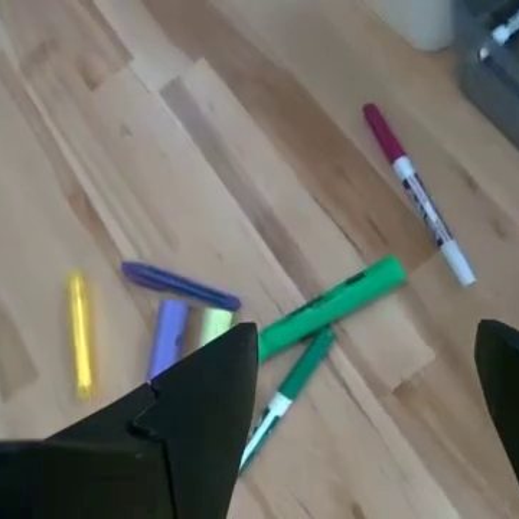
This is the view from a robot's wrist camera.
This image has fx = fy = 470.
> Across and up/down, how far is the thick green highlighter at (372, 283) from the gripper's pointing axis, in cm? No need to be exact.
Move the gripper 2 centimetres right and 6 centimetres down.
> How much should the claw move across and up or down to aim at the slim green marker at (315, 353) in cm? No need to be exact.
Go 2 centimetres left and 10 centimetres down.
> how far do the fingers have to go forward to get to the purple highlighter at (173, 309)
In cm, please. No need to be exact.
18 centimetres.
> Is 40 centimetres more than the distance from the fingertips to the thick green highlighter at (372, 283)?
Yes.
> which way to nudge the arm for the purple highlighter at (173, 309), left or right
Confirmed: left.
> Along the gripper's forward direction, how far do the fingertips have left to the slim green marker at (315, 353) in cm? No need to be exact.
15 centimetres in the pointing direction.
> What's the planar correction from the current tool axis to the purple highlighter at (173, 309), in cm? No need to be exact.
The in-plane displacement from the gripper axis to the purple highlighter at (173, 309) amounts to 11 centimetres left and 8 centimetres down.
